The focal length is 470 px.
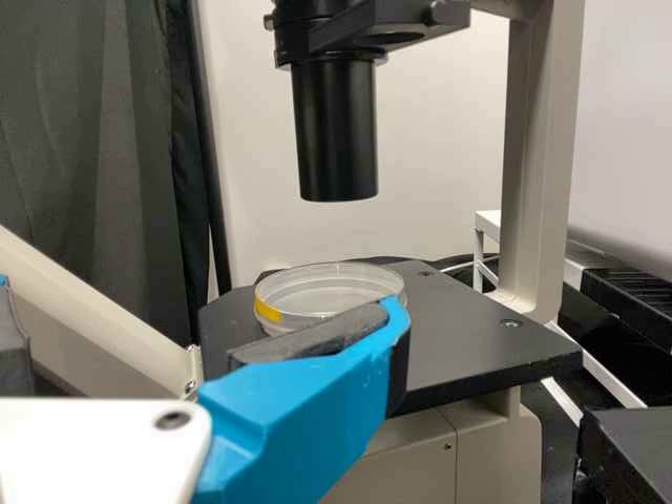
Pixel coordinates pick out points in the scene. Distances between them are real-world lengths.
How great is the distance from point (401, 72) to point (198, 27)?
1.525 ft

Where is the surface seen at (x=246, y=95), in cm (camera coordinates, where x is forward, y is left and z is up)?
(110.9, 20.1, 35.8)

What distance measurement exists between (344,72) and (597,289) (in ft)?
0.95

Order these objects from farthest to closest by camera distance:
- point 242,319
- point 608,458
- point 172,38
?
point 172,38
point 242,319
point 608,458

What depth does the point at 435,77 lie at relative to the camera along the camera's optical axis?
1.08 metres

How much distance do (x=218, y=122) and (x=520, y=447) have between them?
1.00 metres

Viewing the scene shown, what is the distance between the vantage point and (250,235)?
1.17 m

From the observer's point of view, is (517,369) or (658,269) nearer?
(517,369)

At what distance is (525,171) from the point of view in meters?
0.30

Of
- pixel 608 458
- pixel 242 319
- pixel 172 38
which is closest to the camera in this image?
pixel 608 458

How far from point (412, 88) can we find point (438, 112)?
0.08 meters

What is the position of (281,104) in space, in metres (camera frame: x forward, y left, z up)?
(1.115, 0.118, 0.338)

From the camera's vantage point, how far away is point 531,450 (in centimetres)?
28.0

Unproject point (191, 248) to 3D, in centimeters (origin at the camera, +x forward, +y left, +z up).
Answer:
(109.7, 32.5, -0.1)

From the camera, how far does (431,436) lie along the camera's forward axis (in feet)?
0.86

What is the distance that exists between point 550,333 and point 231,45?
3.405 feet

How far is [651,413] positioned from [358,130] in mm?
193

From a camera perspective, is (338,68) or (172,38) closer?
(338,68)

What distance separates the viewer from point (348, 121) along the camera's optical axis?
0.24 metres

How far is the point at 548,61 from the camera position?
275 mm

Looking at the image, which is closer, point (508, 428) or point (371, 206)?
point (508, 428)

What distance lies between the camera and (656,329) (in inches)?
12.71

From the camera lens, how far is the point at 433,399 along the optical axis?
0.713ft
